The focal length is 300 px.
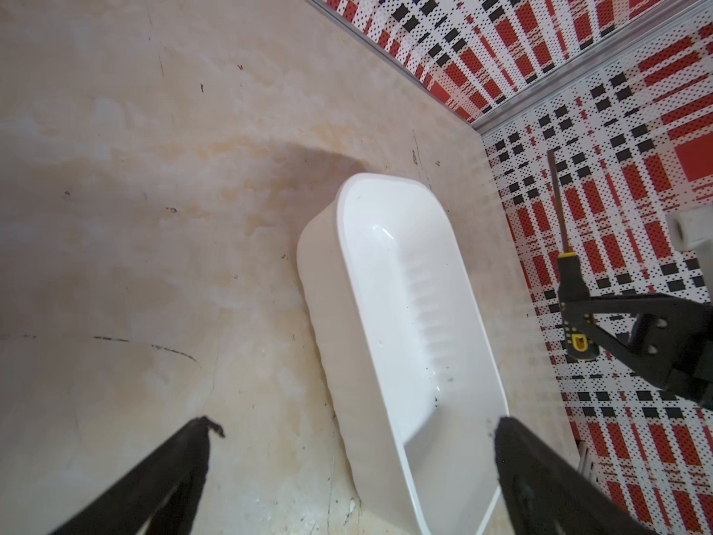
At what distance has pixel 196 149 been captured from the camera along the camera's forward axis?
19.8 cm

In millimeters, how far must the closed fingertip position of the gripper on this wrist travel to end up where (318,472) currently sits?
131

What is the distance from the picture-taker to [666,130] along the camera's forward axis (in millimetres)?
563

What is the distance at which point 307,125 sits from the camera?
0.288 meters

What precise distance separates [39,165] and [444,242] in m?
0.295

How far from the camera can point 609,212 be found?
61.9cm

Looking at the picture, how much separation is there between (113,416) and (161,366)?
0.026m

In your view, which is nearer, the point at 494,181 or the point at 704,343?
the point at 704,343

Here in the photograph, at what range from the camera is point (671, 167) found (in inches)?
22.08

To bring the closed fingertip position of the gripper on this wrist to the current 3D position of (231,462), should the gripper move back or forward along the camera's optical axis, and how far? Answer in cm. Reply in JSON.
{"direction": "forward", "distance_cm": 6.9}

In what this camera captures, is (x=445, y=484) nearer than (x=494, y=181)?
Yes

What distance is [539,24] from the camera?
0.534 m

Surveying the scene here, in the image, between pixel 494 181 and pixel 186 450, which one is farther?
pixel 494 181

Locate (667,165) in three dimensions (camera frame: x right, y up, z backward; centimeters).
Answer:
(57.5, 17.7, -56.4)

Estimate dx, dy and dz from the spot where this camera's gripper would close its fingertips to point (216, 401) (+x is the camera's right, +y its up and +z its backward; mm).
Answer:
(-75, -19, -71)

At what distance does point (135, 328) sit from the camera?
0.148 m

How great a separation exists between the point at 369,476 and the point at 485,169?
0.687 m

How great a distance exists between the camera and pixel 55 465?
11.8 cm

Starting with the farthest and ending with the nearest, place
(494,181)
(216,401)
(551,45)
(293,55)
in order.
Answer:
(494,181) > (551,45) > (293,55) > (216,401)

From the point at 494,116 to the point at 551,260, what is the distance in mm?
344

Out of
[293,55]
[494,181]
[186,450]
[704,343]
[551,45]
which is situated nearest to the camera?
[186,450]

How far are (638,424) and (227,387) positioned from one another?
0.800 metres

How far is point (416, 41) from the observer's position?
50.9 centimetres

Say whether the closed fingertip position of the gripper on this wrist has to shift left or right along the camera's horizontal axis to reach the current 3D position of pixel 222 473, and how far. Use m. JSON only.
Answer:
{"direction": "left", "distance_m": 0.069}

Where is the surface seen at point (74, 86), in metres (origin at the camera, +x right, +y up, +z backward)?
(-0.152, 0.091, -0.157)

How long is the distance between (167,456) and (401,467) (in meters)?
0.130

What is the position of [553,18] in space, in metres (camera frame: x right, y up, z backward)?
(0.344, 0.407, -0.527)
